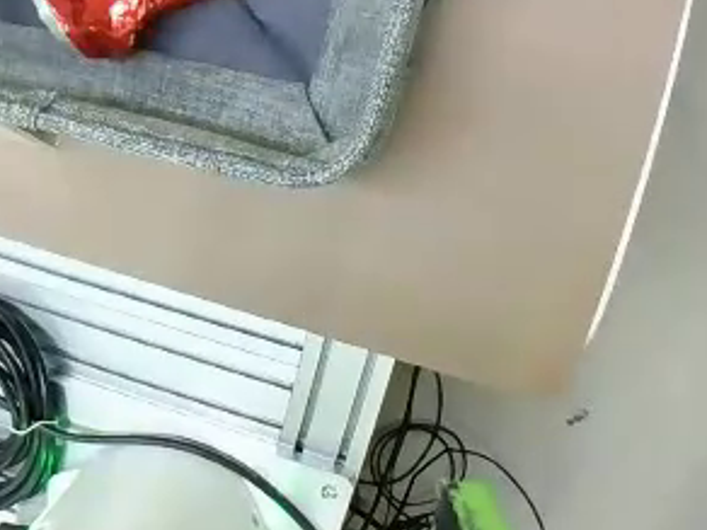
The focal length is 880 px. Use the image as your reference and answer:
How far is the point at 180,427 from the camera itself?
0.593m

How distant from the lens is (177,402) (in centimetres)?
59.1

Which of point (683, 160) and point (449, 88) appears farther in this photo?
point (683, 160)

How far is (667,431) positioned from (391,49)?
1099 millimetres

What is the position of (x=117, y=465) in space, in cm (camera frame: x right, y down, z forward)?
(-15.6, 13.6, 56.4)

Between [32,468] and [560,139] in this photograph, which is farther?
[32,468]

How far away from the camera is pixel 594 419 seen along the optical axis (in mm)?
1261

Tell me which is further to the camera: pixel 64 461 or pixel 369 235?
pixel 64 461

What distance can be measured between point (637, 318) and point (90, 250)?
960 millimetres

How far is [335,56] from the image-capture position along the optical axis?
1.243 feet

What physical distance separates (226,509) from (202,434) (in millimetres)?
59

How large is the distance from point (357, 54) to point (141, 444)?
332 mm

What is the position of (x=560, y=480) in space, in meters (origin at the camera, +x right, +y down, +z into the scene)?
(0.322, 0.322, 1.290)

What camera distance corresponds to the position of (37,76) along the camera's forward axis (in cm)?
39.9

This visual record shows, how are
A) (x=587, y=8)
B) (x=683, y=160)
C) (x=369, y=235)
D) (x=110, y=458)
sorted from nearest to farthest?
(x=587, y=8), (x=369, y=235), (x=110, y=458), (x=683, y=160)

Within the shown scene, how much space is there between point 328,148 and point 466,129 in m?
0.068

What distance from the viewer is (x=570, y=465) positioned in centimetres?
128.2

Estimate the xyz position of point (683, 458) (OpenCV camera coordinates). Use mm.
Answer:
(509, 287, 1254)

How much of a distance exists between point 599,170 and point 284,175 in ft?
0.492

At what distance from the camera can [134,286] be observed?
1.902 ft

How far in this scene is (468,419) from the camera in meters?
1.291

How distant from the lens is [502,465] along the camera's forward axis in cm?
129.8

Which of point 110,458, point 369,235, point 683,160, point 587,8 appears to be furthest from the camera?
point 683,160
